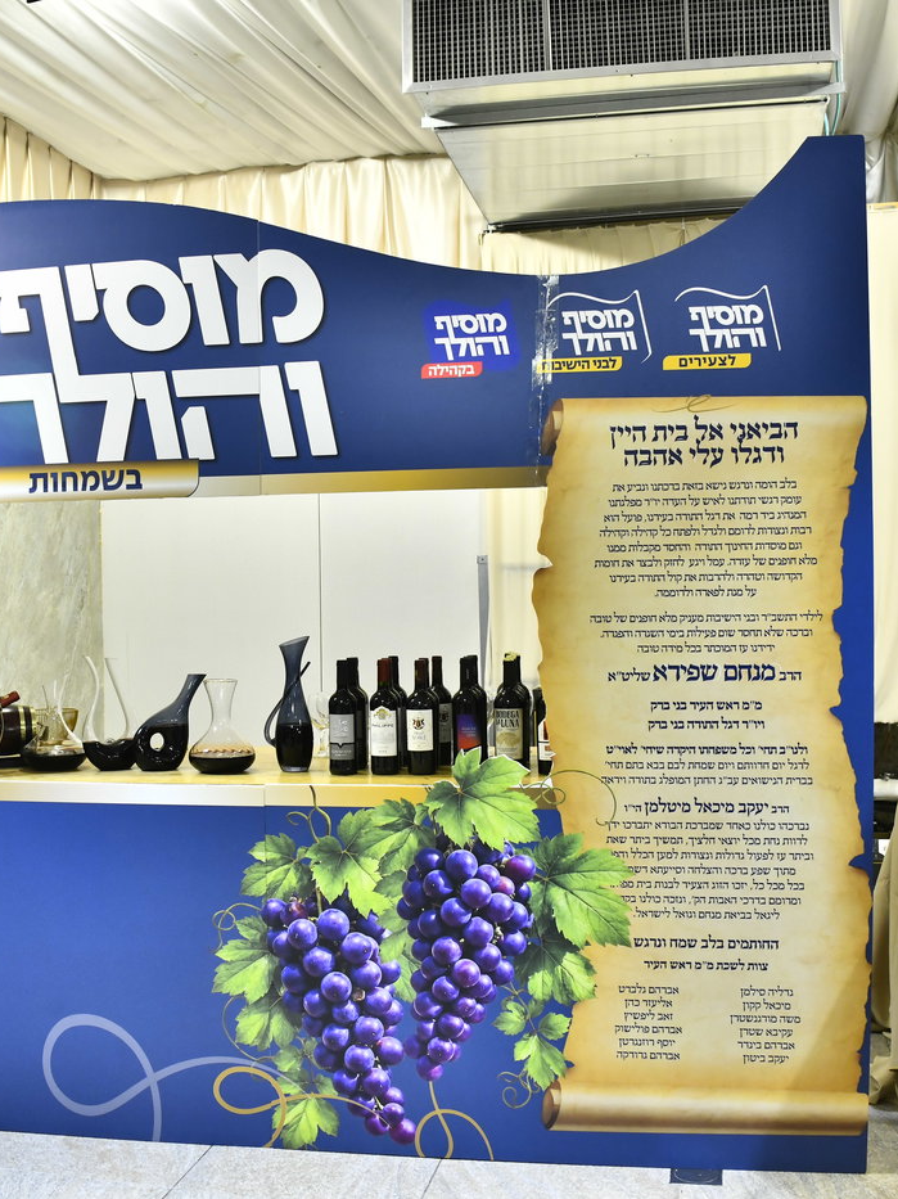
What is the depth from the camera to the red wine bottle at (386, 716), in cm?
369.0
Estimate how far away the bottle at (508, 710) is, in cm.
364.5
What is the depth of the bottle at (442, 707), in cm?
384.7
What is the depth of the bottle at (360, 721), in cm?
379.1
